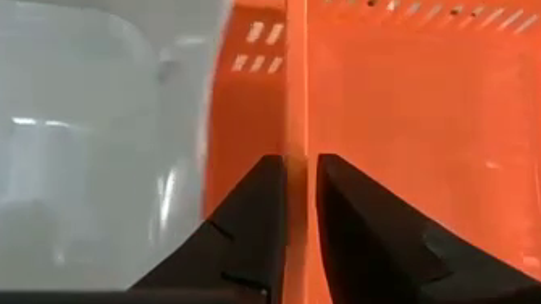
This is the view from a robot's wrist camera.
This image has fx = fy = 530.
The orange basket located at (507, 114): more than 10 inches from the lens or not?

No

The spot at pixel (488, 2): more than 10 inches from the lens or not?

No

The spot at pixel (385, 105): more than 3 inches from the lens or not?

Yes

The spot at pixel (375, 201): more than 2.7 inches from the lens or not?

Yes

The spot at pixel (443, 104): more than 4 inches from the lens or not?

Yes

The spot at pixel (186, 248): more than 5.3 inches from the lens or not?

No

